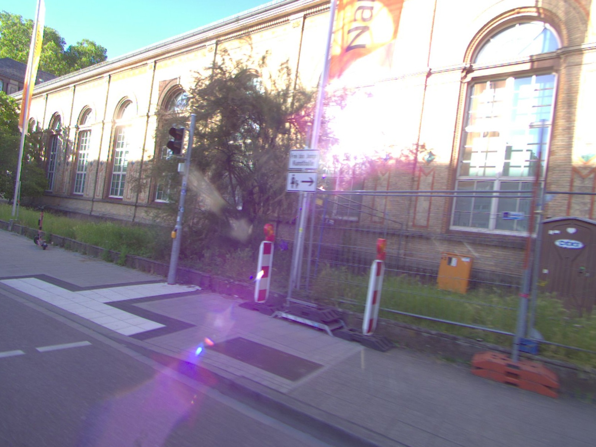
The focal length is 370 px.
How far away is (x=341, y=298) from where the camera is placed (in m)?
6.34

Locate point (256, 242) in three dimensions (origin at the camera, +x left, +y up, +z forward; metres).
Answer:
(1.07, -0.47, 9.40)

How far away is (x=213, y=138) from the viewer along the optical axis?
372 inches

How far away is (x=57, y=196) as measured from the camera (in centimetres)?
2541

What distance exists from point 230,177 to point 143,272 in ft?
10.7

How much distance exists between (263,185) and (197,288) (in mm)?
3044

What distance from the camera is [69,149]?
25289 mm

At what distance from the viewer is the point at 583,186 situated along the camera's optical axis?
890cm

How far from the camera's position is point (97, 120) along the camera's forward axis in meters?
23.3

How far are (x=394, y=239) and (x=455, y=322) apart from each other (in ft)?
19.9

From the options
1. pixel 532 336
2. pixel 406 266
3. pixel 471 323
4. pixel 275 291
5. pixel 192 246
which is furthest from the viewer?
pixel 406 266

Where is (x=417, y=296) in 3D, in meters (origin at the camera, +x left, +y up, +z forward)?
(-1.82, -1.08, 5.65)

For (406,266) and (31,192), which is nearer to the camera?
(406,266)

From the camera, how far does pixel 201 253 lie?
9000mm

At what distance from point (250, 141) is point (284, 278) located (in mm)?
3068

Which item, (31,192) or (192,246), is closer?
(192,246)

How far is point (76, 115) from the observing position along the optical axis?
82.1 ft

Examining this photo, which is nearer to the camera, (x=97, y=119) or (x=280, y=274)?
(x=280, y=274)

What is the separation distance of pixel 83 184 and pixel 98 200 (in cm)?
337

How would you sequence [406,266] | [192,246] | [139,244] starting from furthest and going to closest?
[406,266], [139,244], [192,246]

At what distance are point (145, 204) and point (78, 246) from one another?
8.80 metres

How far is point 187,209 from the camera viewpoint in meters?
8.08

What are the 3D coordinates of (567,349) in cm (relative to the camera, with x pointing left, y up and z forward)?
(-326, -147, 454)
